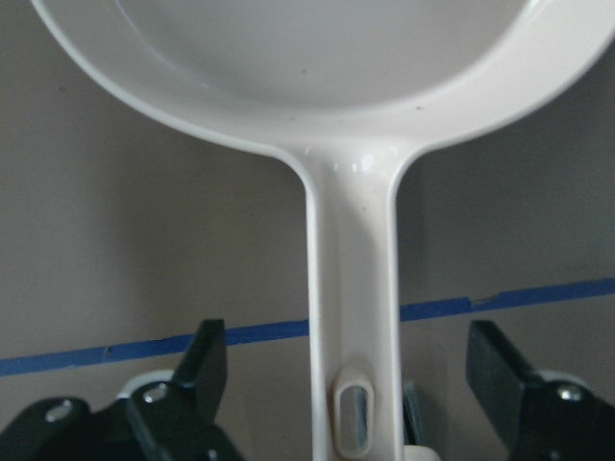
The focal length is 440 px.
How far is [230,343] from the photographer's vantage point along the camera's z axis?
233 mm

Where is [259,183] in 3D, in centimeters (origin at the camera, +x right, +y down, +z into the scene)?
(-2.5, -2.2, 21.4)

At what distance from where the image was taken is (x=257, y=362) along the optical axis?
9.22 inches

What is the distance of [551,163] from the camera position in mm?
227

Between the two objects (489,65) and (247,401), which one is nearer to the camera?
(489,65)

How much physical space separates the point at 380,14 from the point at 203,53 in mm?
81

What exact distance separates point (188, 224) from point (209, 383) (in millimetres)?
111

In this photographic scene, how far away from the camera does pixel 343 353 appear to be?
0.498 feet

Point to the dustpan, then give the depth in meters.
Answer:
[351,240], 0.156 meters

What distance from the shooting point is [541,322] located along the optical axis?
245 mm

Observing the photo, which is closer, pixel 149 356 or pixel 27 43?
pixel 27 43

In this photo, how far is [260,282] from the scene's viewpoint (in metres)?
0.227

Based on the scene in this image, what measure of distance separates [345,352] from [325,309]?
1.7cm

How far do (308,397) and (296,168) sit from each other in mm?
138

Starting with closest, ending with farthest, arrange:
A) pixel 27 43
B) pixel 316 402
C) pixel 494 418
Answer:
pixel 494 418
pixel 316 402
pixel 27 43

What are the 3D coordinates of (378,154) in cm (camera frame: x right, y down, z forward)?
(2.5, -2.8, 16.5)

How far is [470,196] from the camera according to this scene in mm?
227

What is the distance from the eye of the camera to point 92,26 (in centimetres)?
18.0
